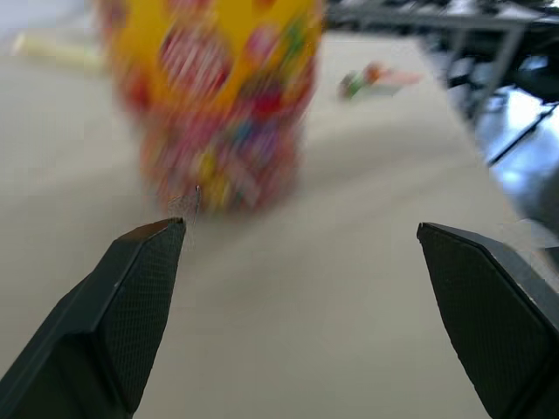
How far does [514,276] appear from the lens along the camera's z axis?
0.07 m

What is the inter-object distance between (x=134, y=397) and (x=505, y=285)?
0.08 metres

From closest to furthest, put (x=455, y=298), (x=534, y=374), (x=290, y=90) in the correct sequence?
(x=534, y=374), (x=455, y=298), (x=290, y=90)

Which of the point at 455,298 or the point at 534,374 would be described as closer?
the point at 534,374

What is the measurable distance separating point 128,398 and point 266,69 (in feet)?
0.56

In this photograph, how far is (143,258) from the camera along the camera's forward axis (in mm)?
72

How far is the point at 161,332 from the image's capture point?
0.271ft

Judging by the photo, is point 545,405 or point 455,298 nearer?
point 545,405

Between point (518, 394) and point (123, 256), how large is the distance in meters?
0.08

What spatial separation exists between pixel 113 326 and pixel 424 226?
0.08 m

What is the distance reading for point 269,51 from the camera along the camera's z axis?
0.18m

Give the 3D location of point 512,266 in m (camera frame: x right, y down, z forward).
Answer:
(0.046, 0.011, 0.068)

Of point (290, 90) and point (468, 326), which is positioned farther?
point (290, 90)

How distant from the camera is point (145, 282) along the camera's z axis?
7.2 cm

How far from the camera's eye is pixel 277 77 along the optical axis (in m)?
0.20

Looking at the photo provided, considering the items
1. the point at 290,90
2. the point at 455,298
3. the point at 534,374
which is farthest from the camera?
the point at 290,90

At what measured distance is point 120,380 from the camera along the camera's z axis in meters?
0.06

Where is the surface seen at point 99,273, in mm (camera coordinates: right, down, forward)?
(-34, 12, 65)

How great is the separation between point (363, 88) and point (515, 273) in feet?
1.34

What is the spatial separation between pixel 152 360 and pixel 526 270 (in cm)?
8.1

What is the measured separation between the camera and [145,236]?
78 millimetres

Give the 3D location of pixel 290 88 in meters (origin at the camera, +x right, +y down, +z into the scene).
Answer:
(0.007, -0.073, 0.204)

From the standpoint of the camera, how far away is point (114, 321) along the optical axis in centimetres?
6.1
